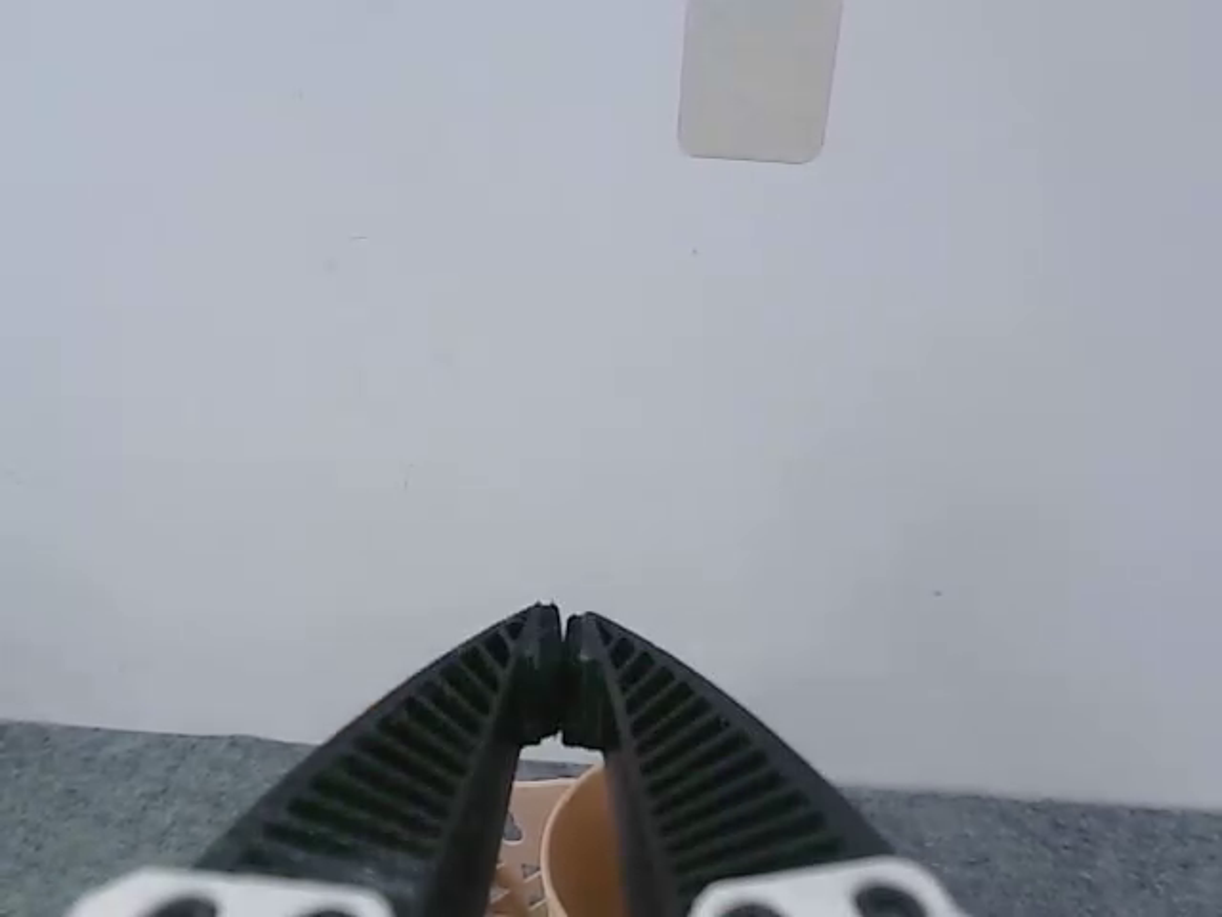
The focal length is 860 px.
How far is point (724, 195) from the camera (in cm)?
34.2
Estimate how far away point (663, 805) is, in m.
0.088
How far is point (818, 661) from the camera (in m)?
0.446
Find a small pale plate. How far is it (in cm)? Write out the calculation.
Position in the image: (762, 79)
Opposite edges: (682, 73), (831, 83)
Apparent size = √((831 − 682)² + (83 − 73)²) = 149 px
Physical size ≈ 5.5 cm
Distance from the camera = focal length × physical size / apparent size = 860 × 5.5 / 149 = 31.7 cm
